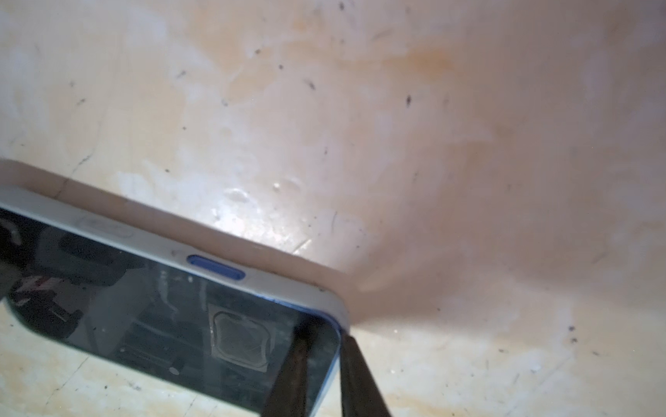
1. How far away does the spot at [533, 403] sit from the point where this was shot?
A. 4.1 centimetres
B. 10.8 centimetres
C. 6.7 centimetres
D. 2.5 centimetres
B.
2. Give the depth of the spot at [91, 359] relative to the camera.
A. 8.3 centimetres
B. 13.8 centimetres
B.
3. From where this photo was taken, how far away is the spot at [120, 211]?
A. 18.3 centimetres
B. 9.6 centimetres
B.
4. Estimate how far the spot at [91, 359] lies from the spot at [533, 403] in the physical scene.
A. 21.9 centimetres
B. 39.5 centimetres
A.
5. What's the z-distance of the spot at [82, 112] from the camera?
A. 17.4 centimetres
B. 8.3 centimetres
B.
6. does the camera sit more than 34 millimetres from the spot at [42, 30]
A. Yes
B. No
A.
